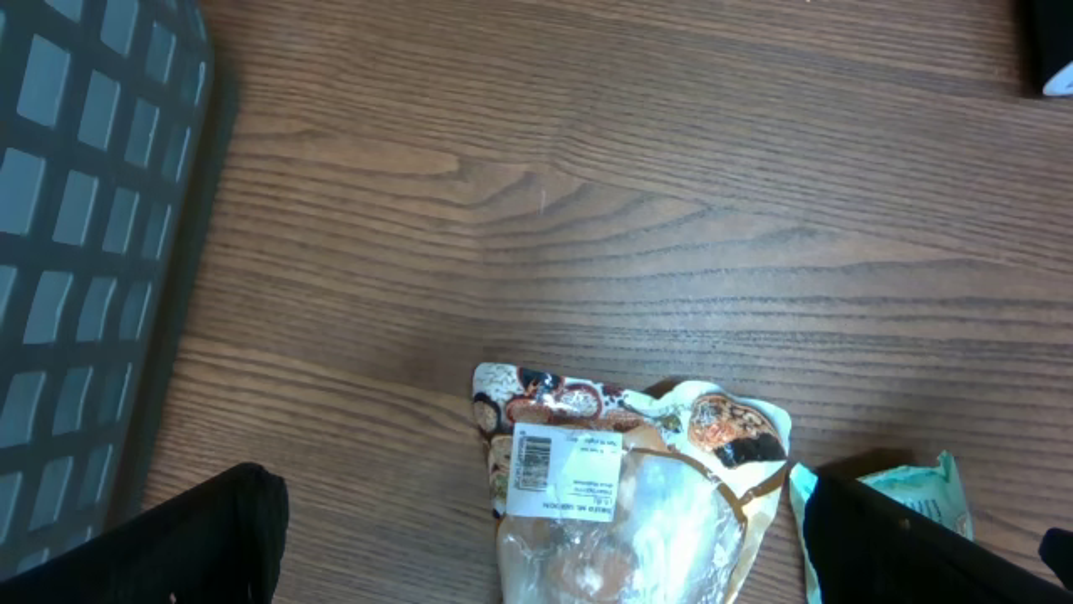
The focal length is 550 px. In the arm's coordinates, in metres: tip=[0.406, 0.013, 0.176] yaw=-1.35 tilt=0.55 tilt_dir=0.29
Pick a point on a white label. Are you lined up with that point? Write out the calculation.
White label: at (564, 460)
Spot straight below the gripper: (550, 408)
Offset right in the image: about 0.006 m
Offset up in the image: about -0.022 m
Image right, in the arm's axes = (cos(yaw), sin(yaw)) = (cos(-1.35), sin(-1.35)) = (0.219, -0.976)
Image up, in the arm's axes = (-sin(yaw), cos(yaw)) = (0.976, 0.219)
Move = offset right * image right + offset up * image up = 0.006 * (0.219, -0.976) + (-0.022) * (0.976, 0.219) = (-0.020, -0.011) m
Goal = tip + move = (0.406, 0.013) + (-0.020, -0.011) = (0.386, 0.002) m
Length of the move = sqrt((-0.020)^2 + (-0.011)^2) = 0.023 m
Lined up (within 0.02 m)? 0.023 >= 0.02, so no
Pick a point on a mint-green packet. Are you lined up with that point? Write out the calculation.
Mint-green packet: at (926, 489)
Spot straight below the gripper: (550, 408)
Offset right in the image: about 0.165 m
Offset up in the image: about -0.032 m
Image right, in the arm's axes = (cos(yaw), sin(yaw)) = (cos(-1.35), sin(-1.35)) = (0.219, -0.976)
Image up, in the arm's axes = (-sin(yaw), cos(yaw)) = (0.976, 0.219)
Move = offset right * image right + offset up * image up = 0.165 * (0.219, -0.976) + (-0.032) * (0.976, 0.219) = (0.005, -0.168) m
Goal = tip + move = (0.406, 0.013) + (0.005, -0.168) = (0.411, -0.155) m
Length of the move = sqrt(0.005^2 + (-0.168)^2) = 0.168 m
Lined up (within 0.02 m)? 0.168 >= 0.02, so no
